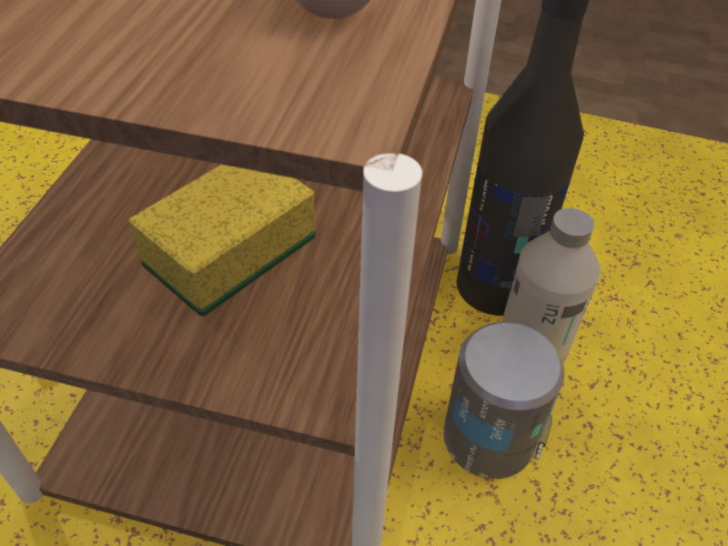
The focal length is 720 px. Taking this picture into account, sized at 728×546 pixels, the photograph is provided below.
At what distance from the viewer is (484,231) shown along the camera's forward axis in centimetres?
60.6

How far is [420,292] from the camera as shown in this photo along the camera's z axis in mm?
673

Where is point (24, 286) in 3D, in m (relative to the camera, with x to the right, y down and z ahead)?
(-0.202, 0.008, 0.430)

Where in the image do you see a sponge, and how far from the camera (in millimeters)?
(223, 233), 406 millimeters

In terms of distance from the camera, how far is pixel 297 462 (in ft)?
1.82

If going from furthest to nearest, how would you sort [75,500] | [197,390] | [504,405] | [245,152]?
1. [75,500]
2. [504,405]
3. [197,390]
4. [245,152]

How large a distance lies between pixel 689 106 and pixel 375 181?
203.9 cm

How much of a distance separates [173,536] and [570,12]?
1.500 feet

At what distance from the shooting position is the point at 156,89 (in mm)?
255

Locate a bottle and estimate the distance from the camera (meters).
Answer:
[523,160], 0.537 meters

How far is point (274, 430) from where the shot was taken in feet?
1.23

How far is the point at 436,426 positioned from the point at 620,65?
6.060 ft

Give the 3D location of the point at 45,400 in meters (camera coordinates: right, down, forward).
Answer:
(-0.264, 0.106, 0.598)

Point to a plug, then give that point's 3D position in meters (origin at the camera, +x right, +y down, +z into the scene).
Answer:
(544, 438), at (0.145, 0.132, 0.578)

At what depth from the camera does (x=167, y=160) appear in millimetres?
510

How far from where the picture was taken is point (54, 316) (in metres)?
0.41

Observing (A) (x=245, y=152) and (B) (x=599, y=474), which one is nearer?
(A) (x=245, y=152)

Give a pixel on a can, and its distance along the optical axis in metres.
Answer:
[501, 399], 0.482 metres

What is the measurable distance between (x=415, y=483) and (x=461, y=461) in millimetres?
40

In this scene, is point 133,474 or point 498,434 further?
point 133,474

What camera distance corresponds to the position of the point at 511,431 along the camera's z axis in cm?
50.3
